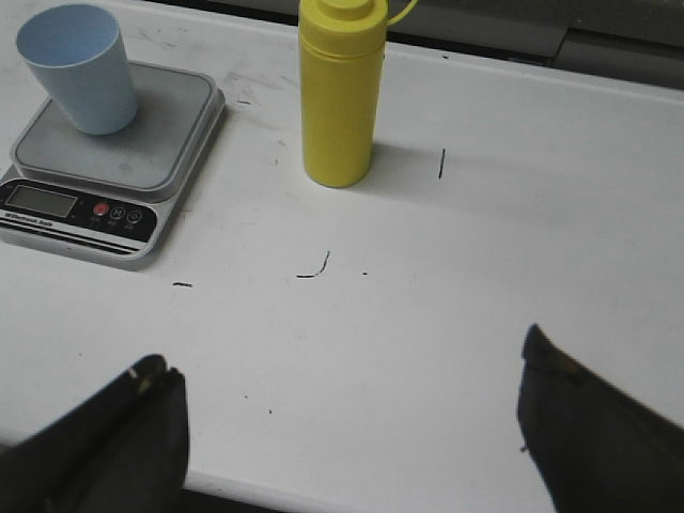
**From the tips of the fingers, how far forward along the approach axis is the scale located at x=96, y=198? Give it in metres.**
0.327m

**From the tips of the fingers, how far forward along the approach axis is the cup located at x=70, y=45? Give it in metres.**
0.361m

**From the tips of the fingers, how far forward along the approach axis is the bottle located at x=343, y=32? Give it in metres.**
0.279m

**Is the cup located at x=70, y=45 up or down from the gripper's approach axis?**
up

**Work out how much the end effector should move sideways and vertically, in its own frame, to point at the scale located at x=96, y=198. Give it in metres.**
left: 0.207m and down: 0.048m

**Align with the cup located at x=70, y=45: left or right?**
left

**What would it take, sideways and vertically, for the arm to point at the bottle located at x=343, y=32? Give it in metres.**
left: 0.002m and up: 0.079m

